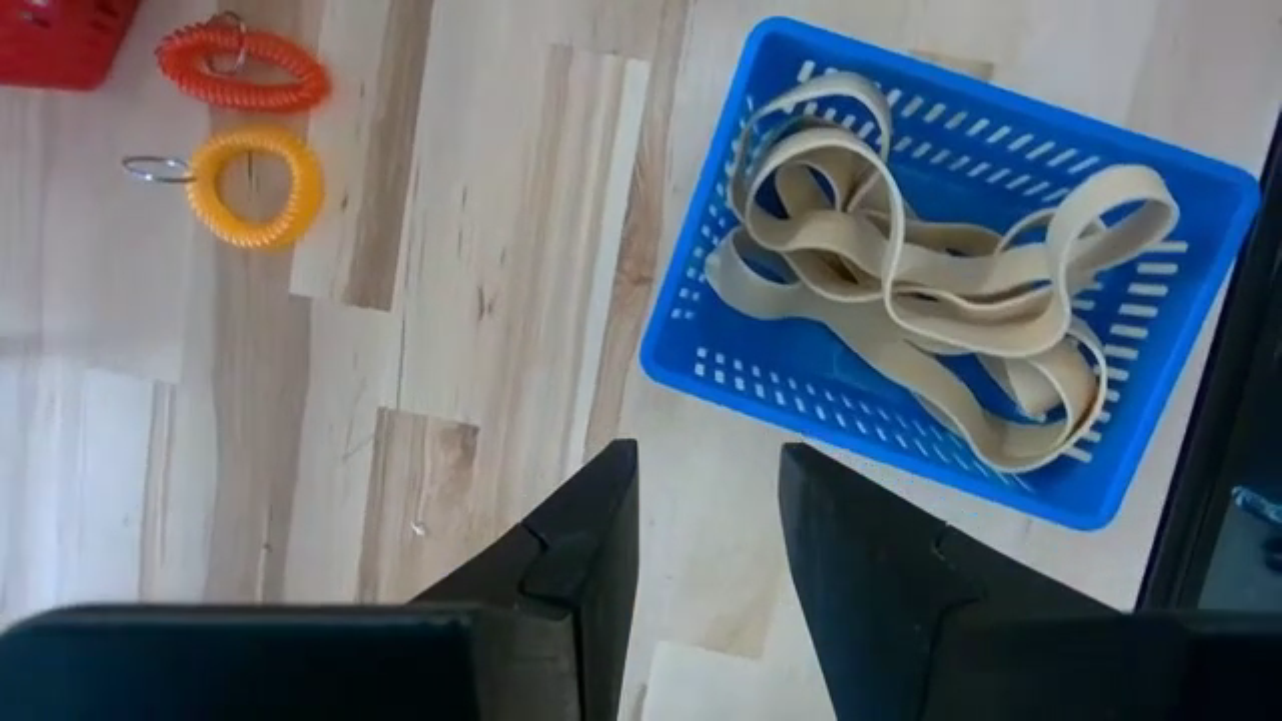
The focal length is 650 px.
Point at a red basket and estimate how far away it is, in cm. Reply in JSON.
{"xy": [61, 33], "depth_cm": 23.5}
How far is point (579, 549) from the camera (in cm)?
6.8
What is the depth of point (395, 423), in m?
0.271
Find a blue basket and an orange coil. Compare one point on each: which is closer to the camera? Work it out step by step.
Blue basket: pixel (994, 151), depth ≈ 21.1 cm
Orange coil: pixel (211, 39), depth ≈ 24.9 cm
Comparison: 21.1 < 24.9
Closer: blue basket
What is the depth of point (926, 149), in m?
0.224
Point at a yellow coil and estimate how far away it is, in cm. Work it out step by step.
Position in the image: (273, 233)
Edges: (187, 187), (321, 187)
Apparent span = 321 - 187 = 134 px
True span ≈ 5.3 cm
Depth = focal length × true span / apparent span = 650 × 5.3 / 134 = 25.7 cm
